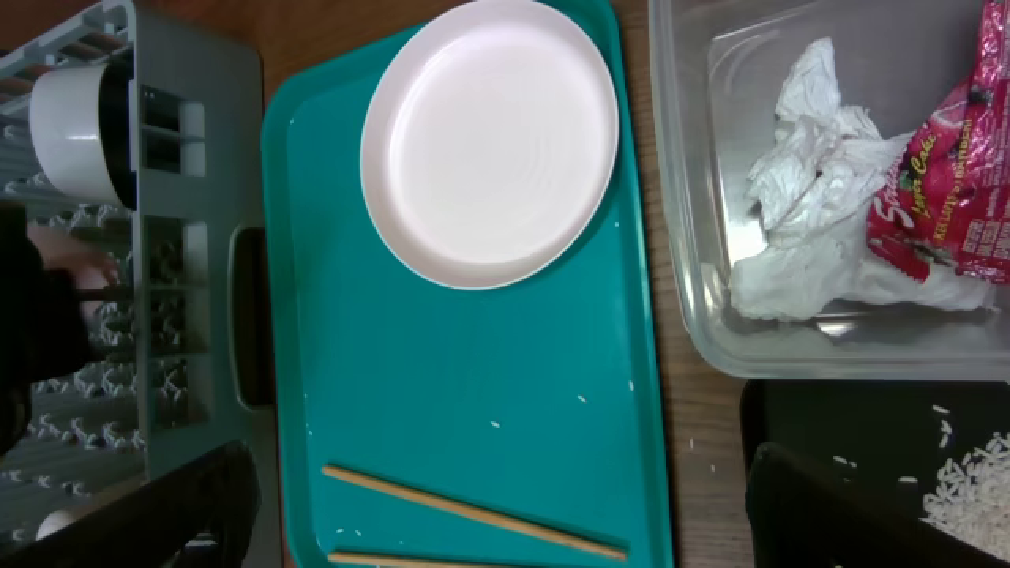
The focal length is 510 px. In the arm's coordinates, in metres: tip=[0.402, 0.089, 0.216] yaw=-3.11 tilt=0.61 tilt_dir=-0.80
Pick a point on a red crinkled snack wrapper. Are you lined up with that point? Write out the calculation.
Red crinkled snack wrapper: at (941, 207)
Going straight down, the gripper lands at: (666, 345)
Gap right in the image ≈ 0.112 m
Gap up in the image ≈ 0.066 m
Image right, in the arm's axes = (cos(yaw), sin(yaw)) = (cos(-3.11), sin(-3.11)) = (-1.000, -0.032)
Image up, in the arm's axes = (-sin(yaw), cos(yaw)) = (0.032, -1.000)
Move = gap right × image right + gap up × image up = 0.112 × (-1.000, -0.032) + 0.066 × (0.032, -1.000) = (-0.110, -0.070) m
New position = tip + move = (0.402, 0.089) + (-0.110, -0.070) = (0.292, 0.019) m
Length of the move = √((-0.110)² + (-0.070)²) = 0.130 m
Lined up (within 0.02 m)? 0.130 ≥ 0.02, so no
